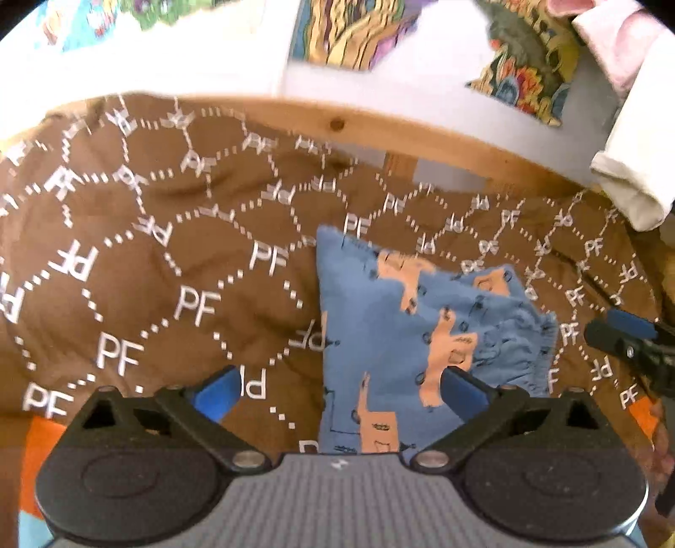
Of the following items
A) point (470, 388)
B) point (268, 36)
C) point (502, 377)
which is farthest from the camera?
point (268, 36)

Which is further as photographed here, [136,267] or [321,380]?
[321,380]

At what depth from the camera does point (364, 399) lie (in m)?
0.206

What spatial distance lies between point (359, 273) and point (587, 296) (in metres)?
0.324

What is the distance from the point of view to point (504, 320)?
0.811ft

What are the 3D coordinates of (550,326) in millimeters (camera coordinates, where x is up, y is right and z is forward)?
(-31, 185, 230)

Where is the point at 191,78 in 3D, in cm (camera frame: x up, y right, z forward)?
(32.9, -23.2, 35.7)

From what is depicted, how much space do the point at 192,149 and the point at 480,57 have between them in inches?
18.84

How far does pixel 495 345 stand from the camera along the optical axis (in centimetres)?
23.4

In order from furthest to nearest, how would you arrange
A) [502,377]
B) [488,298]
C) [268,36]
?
[268,36], [488,298], [502,377]

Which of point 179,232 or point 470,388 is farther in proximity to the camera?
point 179,232

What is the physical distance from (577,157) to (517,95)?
0.224 meters

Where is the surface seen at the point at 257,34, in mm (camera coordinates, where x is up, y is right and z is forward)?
(380, -123, 333)

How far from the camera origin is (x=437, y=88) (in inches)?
16.46

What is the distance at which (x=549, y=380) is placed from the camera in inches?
10.51

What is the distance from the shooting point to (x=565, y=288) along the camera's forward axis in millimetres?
340

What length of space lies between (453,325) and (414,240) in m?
0.165

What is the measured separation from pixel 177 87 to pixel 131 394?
0.450 meters

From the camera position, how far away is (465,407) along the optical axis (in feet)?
0.355

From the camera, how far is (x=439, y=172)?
447mm

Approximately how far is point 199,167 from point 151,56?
11.77 inches

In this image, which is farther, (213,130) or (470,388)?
(213,130)

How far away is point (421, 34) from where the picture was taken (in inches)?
14.00
